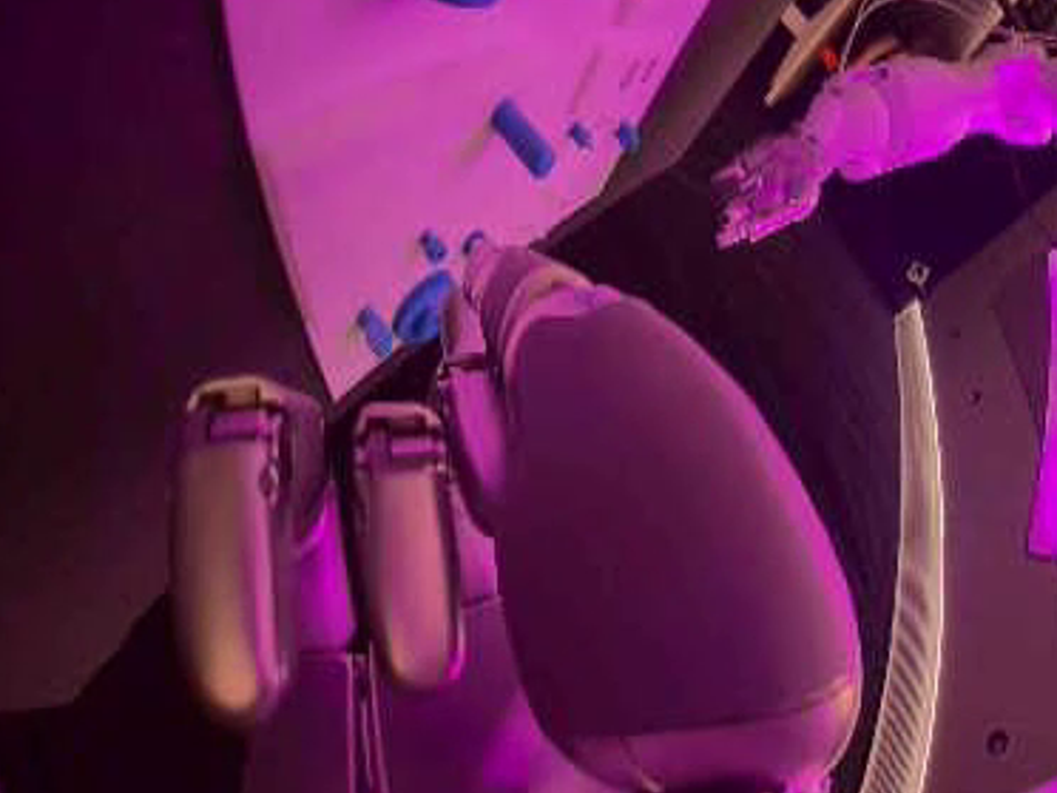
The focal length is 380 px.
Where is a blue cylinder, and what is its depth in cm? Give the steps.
Location: (538, 154)
Opposite edges: (496, 108), (550, 169)
Apparent span = sqrt((550 - 496)^2 + (169 - 108)^2) = 81 px
Actual span ≈ 4.0 cm
Depth = focal length * actual span / apparent span = 380 * 4.0 / 81 = 18.8 cm
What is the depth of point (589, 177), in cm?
41.7
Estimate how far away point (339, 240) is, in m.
0.161
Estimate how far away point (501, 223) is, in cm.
30.1
